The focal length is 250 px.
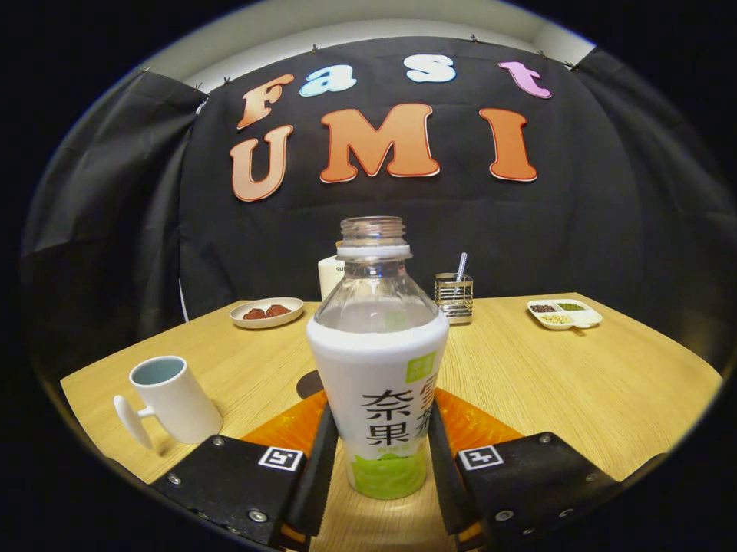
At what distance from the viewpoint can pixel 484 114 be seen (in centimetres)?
54.0

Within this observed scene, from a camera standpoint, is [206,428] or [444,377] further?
[444,377]

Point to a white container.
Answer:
(329, 276)

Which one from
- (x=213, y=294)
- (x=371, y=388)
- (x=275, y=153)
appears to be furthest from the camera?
(x=213, y=294)

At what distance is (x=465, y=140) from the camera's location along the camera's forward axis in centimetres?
57.1

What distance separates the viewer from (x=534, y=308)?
434 mm

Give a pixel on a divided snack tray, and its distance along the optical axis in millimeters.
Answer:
(564, 313), 384 millimeters

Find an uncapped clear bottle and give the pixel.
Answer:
(377, 368)

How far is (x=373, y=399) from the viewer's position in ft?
0.283

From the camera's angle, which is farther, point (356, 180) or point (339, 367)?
point (356, 180)

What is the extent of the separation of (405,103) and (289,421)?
856 millimetres

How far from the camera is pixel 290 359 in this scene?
1.199 ft

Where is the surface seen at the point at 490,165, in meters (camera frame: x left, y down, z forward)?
(-0.329, -0.352, 0.570)

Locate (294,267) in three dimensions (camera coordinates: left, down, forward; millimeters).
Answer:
(231, -33, 763)

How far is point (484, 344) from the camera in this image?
0.347 m

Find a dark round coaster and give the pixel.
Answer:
(309, 383)

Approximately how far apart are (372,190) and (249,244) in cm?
46.2

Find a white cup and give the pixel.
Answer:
[173,399]

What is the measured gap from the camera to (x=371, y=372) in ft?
0.268

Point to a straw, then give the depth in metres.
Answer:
(462, 265), 0.507 metres

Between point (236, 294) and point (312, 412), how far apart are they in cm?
87.5

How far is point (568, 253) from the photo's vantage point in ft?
1.847

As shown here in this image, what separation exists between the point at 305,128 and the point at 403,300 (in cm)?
83.8
